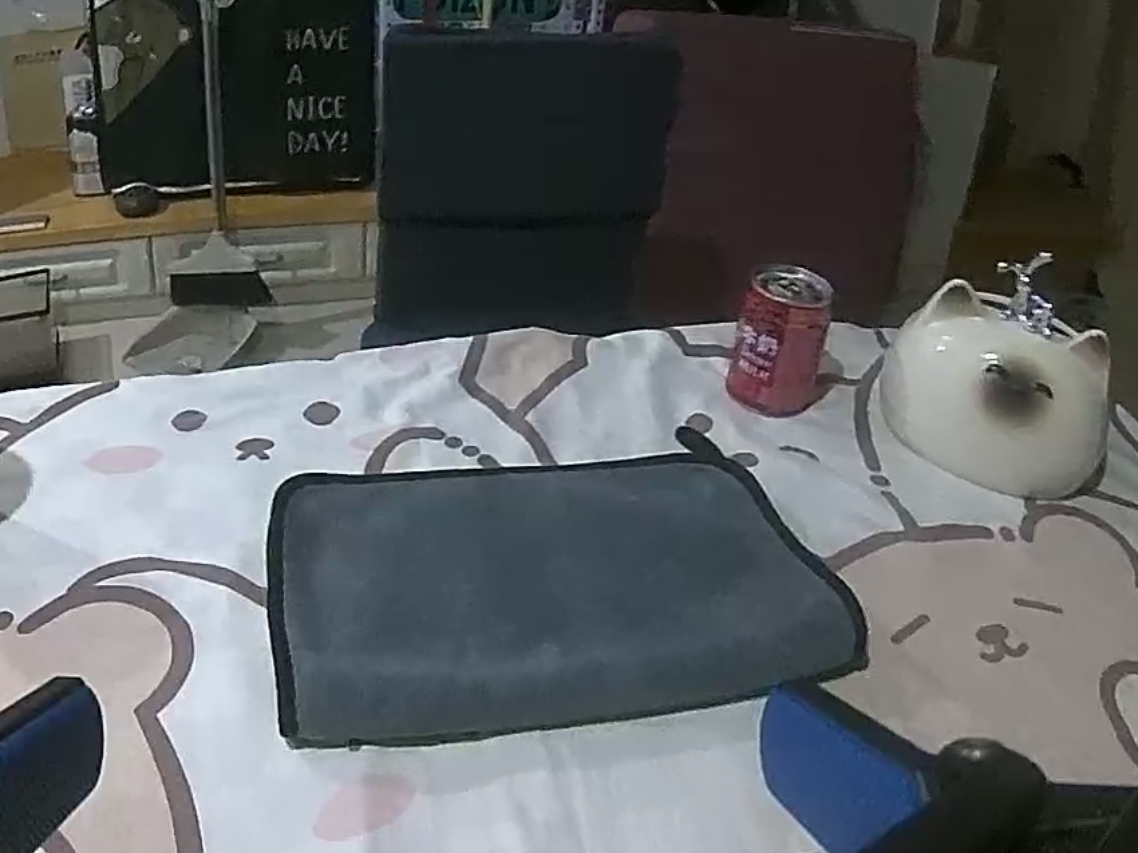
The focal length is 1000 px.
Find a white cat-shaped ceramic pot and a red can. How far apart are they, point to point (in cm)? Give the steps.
White cat-shaped ceramic pot: pixel (995, 399), depth ≈ 58.4 cm
Red can: pixel (779, 339), depth ≈ 64.0 cm
Offset in the image plane ≈ 14.3 cm
Depth offset = 64.0 − 58.4 = 5.6 cm
Straight-line distance = √(offset in the image plane² + depth offset²) = √(14.3² + 5.6²) = 15.4 cm
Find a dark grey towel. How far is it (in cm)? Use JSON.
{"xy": [451, 604], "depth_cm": 50.6}
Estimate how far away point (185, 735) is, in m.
0.45
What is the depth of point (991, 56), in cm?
219.5
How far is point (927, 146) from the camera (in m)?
2.26
